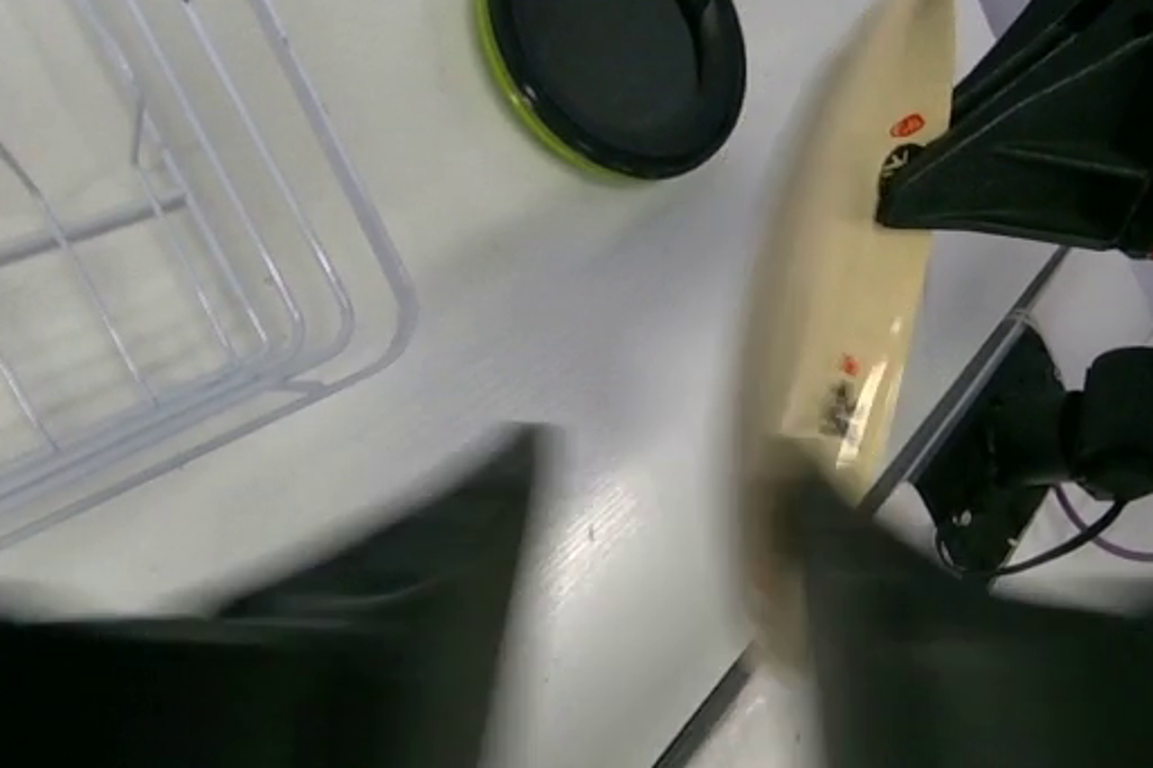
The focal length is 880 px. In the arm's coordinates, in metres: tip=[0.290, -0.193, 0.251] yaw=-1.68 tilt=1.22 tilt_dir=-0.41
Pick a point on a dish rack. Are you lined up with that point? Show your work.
Dish rack: at (189, 275)
Spot straight below the gripper: (287, 507)
Offset right in the image ≈ -0.044 m
Offset up in the image ≈ 0.081 m
Image right, in the arm's axes = (cos(yaw), sin(yaw)) = (cos(-1.68), sin(-1.68)) = (-0.109, -0.994)
Image up, in the arm's axes = (-sin(yaw), cos(yaw)) = (0.994, -0.109)
Move = offset right * image right + offset up * image up = -0.044 * (-0.109, -0.994) + 0.081 * (0.994, -0.109) = (0.085, 0.035) m
Goal = tip + move = (0.290, -0.193) + (0.085, 0.035) = (0.375, -0.158) m
Distance to move = sqrt(0.085^2 + 0.035^2) = 0.092 m
Lined up (within 0.02 m)? 0.092 >= 0.02, so no
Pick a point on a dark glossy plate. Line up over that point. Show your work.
Dark glossy plate: at (610, 30)
Spot straight below the gripper: (287, 507)
Offset right in the image ≈ 0.122 m
Offset up in the image ≈ 0.243 m
Image right, in the arm's axes = (cos(yaw), sin(yaw)) = (cos(-1.68), sin(-1.68)) = (-0.109, -0.994)
Image up, in the arm's axes = (-sin(yaw), cos(yaw)) = (0.994, -0.109)
Move = offset right * image right + offset up * image up = 0.122 * (-0.109, -0.994) + 0.243 * (0.994, -0.109) = (0.228, -0.148) m
Goal = tip + move = (0.290, -0.193) + (0.228, -0.148) = (0.518, -0.341) m
Distance to move = sqrt(0.228^2 + (-0.148)^2) = 0.272 m
Lined up before moving (within 0.02 m)? 0.272 >= 0.02, so no
